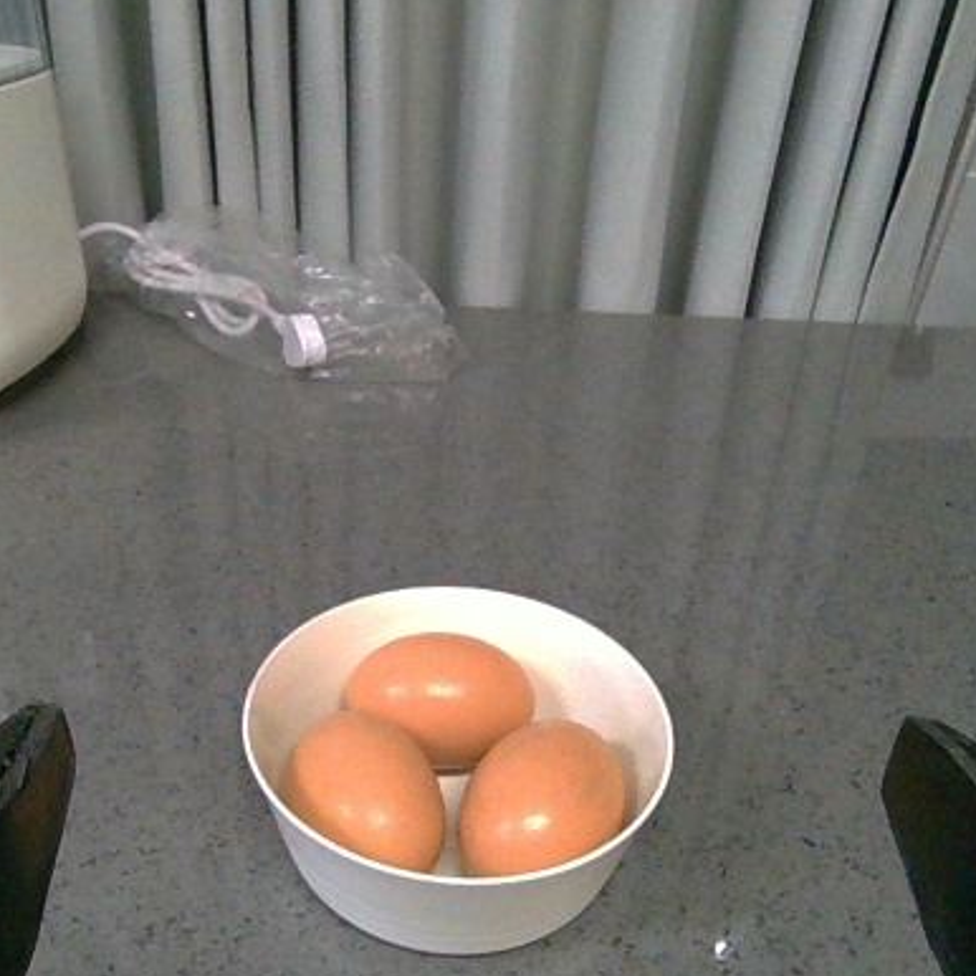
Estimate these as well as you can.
Tell me the sideways offset of the white bowl @ (590, 681) relative to the end effector. (in inches) Round it. Reply in plain English.
About 2 inches to the right.
What's the camera depth reading for the egg @ (544, 797)? (in inches) Round it. Reply in plain English.
10 inches, roughly.
In the gripper's own frame, what is the left/right and up/down move toward the egg @ (544, 797)? (in inches) Round it. Reply in plain English.
Approximately 1 inch to the right and 5 inches down.
what's the forward distance to the white bowl @ (590, 681) from the fingertips along the approach axis
(in inches) Round it. Reply in plain English.
7 inches.
